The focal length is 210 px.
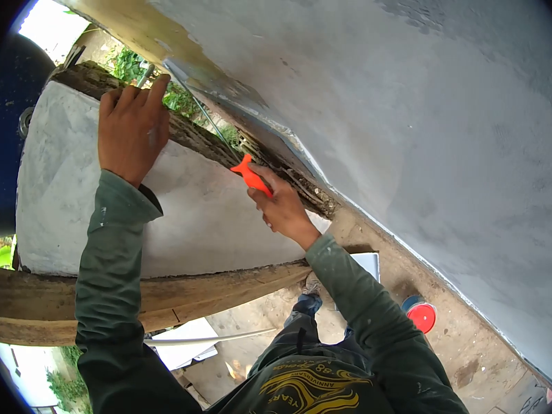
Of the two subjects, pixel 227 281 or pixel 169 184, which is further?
pixel 227 281

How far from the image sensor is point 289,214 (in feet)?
1.104

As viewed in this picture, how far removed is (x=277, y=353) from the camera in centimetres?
52.9

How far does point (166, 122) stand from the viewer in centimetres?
23.8

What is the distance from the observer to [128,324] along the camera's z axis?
217mm

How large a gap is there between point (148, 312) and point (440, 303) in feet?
4.580

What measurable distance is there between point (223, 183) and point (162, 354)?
5.234 feet

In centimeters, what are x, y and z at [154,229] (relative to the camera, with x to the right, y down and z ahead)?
(-22.5, 4.0, 34.5)

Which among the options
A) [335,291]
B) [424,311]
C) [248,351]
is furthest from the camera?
[248,351]

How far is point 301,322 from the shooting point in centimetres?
78.6

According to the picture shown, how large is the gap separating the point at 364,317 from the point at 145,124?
39.9 centimetres

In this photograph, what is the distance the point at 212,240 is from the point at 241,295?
0.706 feet

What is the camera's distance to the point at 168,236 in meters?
0.383

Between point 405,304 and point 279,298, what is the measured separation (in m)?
0.796

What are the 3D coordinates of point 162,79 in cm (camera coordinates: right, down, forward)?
(-14.2, -15.5, 19.9)

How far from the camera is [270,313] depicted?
1.296 metres

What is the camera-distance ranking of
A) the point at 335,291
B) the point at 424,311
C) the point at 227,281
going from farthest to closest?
1. the point at 424,311
2. the point at 227,281
3. the point at 335,291

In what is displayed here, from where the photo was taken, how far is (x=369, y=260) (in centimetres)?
108.2

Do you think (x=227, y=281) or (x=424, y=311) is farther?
(x=424, y=311)

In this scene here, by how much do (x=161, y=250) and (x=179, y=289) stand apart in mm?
107

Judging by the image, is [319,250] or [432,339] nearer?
[319,250]

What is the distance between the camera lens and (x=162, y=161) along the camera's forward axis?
29.3 cm

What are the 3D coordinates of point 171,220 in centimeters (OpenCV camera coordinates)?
(-20.0, 2.5, 37.3)
